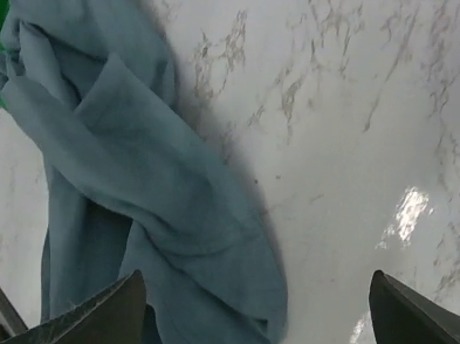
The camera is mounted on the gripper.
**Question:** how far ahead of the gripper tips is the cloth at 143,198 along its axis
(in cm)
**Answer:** About 17 cm.

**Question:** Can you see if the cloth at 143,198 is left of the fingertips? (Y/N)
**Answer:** Y.

